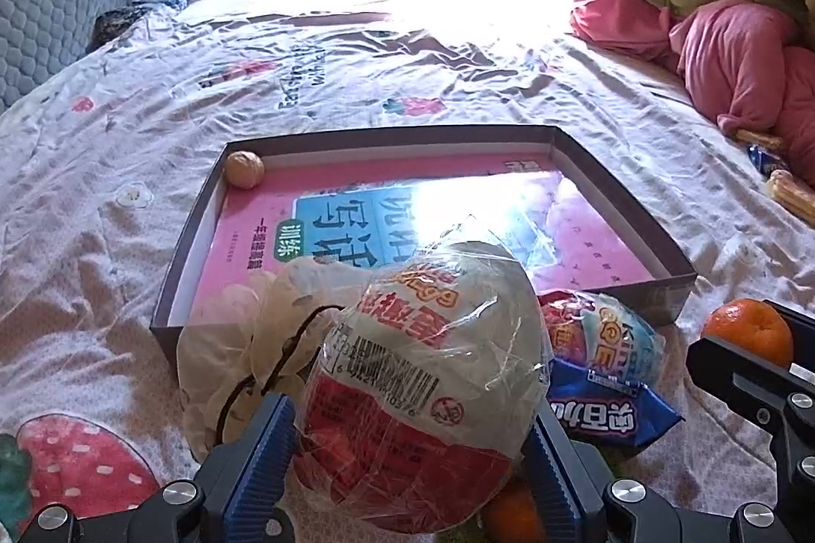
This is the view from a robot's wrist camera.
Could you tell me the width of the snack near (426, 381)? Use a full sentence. The real width of the snack near (426, 381) is roughly 0.048 metres.
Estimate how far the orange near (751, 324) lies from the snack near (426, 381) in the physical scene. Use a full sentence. The real-world distance between the snack near (426, 381) and the orange near (751, 324) is approximately 0.121 metres.
